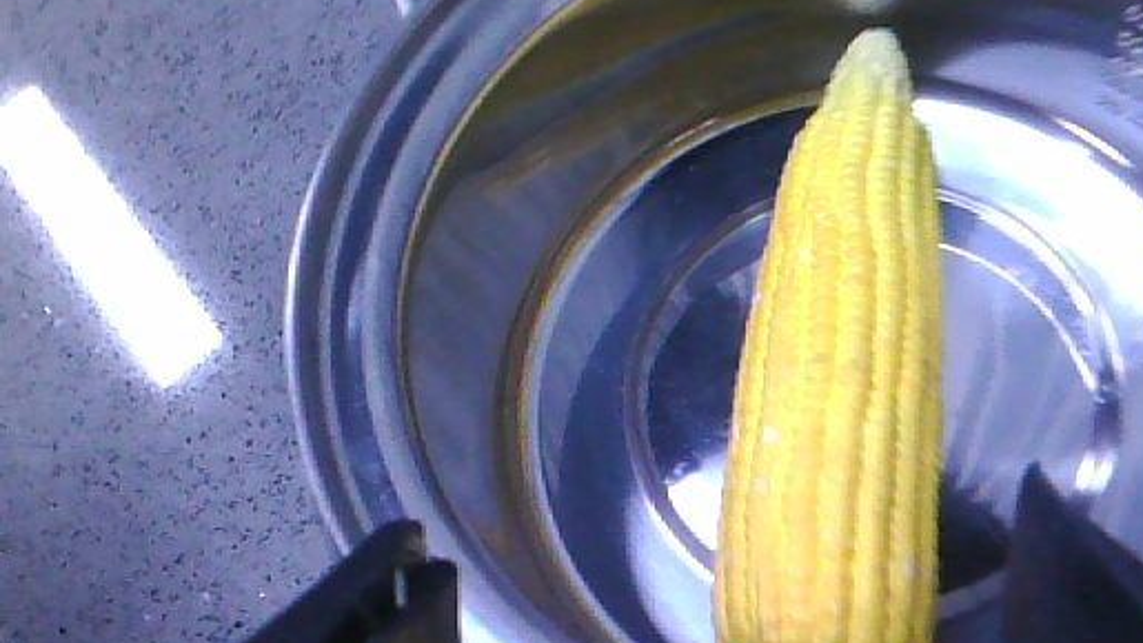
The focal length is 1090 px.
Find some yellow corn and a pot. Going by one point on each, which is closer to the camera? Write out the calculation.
Yellow corn: pixel (846, 389), depth ≈ 23.4 cm
Pot: pixel (444, 120), depth ≈ 25.8 cm
Comparison: 23.4 < 25.8
Answer: yellow corn
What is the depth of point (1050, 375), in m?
0.291
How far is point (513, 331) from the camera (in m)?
0.286
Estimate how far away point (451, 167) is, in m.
0.259
